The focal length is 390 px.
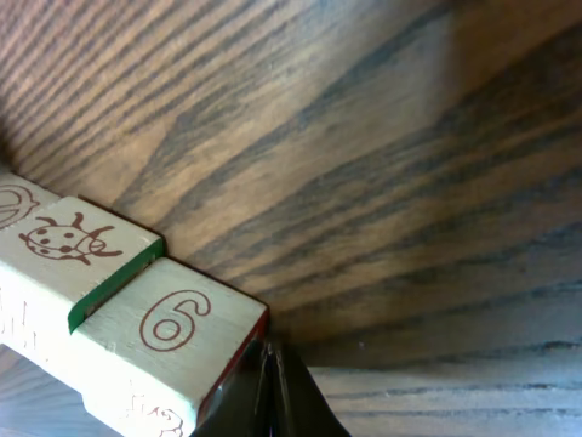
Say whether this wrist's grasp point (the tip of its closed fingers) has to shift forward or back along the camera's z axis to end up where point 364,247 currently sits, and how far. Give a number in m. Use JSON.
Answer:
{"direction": "back", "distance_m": 0.022}

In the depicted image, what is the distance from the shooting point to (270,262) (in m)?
0.09

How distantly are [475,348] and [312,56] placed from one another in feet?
0.19

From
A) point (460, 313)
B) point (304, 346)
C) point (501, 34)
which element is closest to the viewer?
point (501, 34)

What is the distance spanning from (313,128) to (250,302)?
0.04m

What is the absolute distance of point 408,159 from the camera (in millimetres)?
62

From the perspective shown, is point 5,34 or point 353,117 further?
point 5,34

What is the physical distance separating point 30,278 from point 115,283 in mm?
17

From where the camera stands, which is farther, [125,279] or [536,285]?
[125,279]

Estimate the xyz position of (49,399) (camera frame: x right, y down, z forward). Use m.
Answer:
(-0.132, 0.099, 0.206)

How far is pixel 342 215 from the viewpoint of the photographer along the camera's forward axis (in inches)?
2.83

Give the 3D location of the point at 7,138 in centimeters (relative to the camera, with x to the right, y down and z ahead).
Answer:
(-7.9, -2.2, 10.5)

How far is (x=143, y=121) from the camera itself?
0.265 ft

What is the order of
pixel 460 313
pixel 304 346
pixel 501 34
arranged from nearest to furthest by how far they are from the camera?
pixel 501 34
pixel 460 313
pixel 304 346

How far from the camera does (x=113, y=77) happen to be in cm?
7.8

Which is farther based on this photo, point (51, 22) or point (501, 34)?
point (51, 22)

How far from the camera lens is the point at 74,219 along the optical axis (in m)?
0.09

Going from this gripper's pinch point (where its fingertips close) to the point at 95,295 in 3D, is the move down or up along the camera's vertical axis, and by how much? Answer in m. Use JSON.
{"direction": "up", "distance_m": 0.018}

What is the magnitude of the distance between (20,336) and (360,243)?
3.24 inches

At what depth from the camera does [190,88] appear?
72 mm

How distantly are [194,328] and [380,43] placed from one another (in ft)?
0.21

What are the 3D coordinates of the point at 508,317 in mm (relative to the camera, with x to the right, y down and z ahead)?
(36, 17, 68)

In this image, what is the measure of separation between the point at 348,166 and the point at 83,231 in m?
0.07

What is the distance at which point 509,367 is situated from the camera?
73 millimetres

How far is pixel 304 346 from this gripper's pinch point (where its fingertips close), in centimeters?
1.0

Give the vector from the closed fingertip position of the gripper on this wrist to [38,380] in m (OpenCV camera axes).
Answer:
(-0.126, 0.050, 0.102)

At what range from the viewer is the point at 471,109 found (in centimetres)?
5.5
